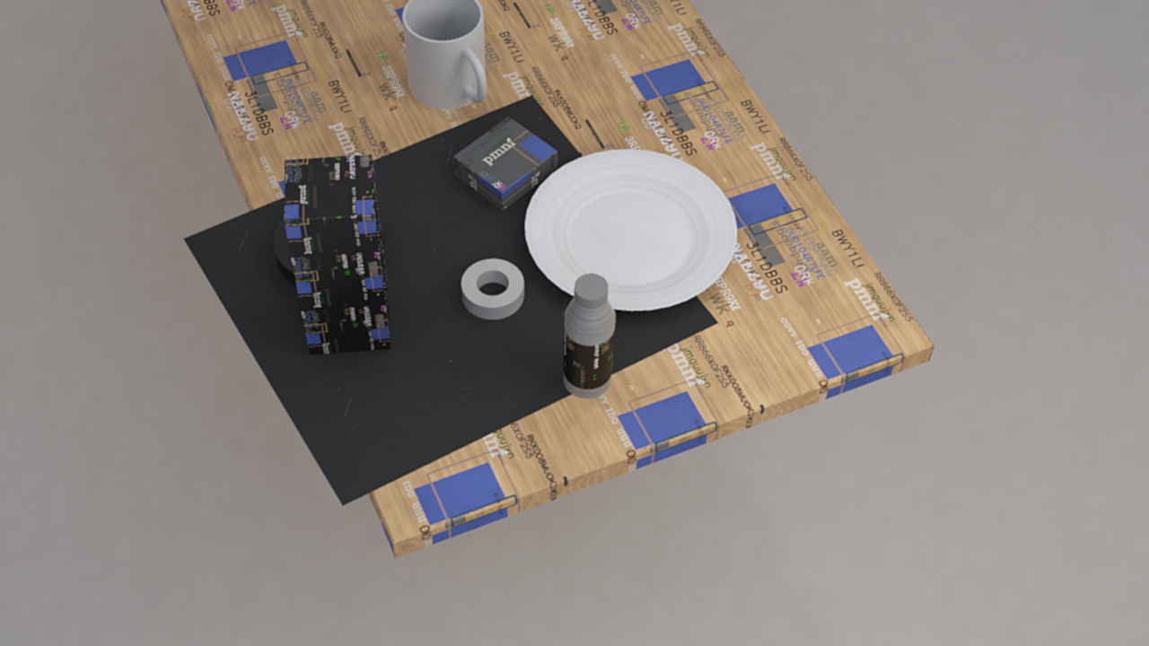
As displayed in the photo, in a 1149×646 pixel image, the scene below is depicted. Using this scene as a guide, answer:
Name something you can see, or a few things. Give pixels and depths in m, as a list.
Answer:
- plate (632, 227): 1.635 m

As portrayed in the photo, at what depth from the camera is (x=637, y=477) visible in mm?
2196

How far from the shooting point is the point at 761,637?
2.055 meters

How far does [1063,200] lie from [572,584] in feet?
3.363

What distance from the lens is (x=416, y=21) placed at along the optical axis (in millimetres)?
1725

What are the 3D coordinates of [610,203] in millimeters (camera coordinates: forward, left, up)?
(1654, -37, 123)

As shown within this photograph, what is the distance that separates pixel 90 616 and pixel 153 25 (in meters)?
1.105

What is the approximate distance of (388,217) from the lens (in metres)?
1.642

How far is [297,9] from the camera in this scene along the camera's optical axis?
1829 millimetres

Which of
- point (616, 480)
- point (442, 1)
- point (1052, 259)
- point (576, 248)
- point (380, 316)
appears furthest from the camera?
point (1052, 259)

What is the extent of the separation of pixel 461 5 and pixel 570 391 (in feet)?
1.540

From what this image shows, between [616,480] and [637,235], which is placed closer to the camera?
[637,235]

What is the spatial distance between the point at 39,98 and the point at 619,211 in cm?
135.0

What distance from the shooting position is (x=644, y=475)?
2199mm

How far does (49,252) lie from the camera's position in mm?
2416

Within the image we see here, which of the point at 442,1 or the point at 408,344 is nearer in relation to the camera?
the point at 408,344

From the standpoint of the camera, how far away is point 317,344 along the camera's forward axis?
4.997ft

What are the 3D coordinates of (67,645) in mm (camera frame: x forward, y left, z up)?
(2030, 639, -407)
